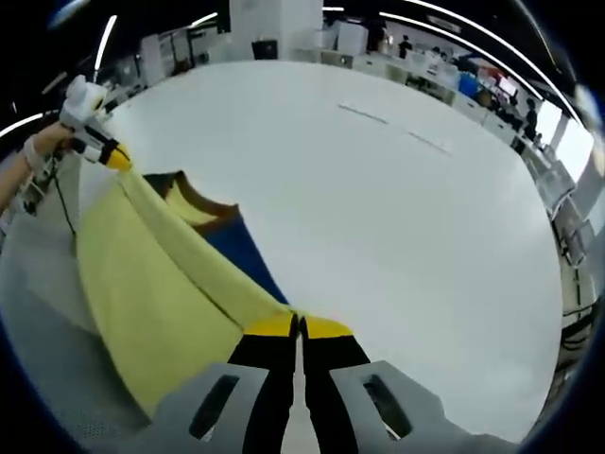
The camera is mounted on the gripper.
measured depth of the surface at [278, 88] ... 19.5 in
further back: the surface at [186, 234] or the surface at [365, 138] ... The surface at [365, 138]
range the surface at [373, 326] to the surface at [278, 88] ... 24.5 in
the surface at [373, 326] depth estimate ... 5.6 in
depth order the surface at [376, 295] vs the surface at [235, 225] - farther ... The surface at [235, 225]
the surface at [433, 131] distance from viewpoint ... 14.5 in
